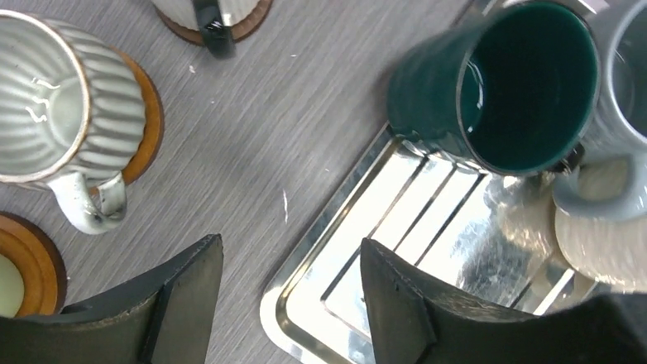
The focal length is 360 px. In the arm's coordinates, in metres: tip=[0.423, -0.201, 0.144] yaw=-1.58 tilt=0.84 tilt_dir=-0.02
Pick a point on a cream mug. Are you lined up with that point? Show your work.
Cream mug: pixel (46, 105)
Spot straight below the gripper: (290, 218)
Offset right in the picture ~ -0.168 m
Offset up in the picture ~ 0.080 m
Picture right, in the arm's axes = (cos(yaw), sin(yaw)) = (cos(-1.58), sin(-1.58)) = (-0.009, -1.000)
Picture up, in the arm's axes = (-sin(yaw), cos(yaw)) = (1.000, -0.009)
Move = offset right * picture right + offset up * picture up = -0.168 * (-0.009, -1.000) + 0.080 * (1.000, -0.009) = (0.082, 0.167) m
New position = tip + move = (0.423, -0.201) + (0.082, 0.167) = (0.505, -0.034) m
Length of the move = sqrt(0.082**2 + 0.167**2) = 0.186 m
Lined up (within 0.02 m)? 0.186 >= 0.02, so no
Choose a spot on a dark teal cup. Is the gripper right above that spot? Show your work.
Dark teal cup: pixel (492, 97)
Spot straight below the gripper: (290, 218)
Offset right in the picture ~ 0.146 m
Offset up in the picture ~ 0.089 m
Picture right, in the arm's axes = (cos(yaw), sin(yaw)) = (cos(-1.58), sin(-1.58)) = (-0.009, -1.000)
Picture up, in the arm's axes = (-sin(yaw), cos(yaw)) = (1.000, -0.009)
Move = offset right * picture right + offset up * picture up = 0.146 * (-0.009, -1.000) + 0.089 * (1.000, -0.009) = (0.088, -0.147) m
New position = tip + move = (0.423, -0.201) + (0.088, -0.147) = (0.511, -0.348) m
Length of the move = sqrt(0.088**2 + (-0.147)**2) = 0.171 m
Lined up (within 0.02 m)? 0.171 >= 0.02, so no
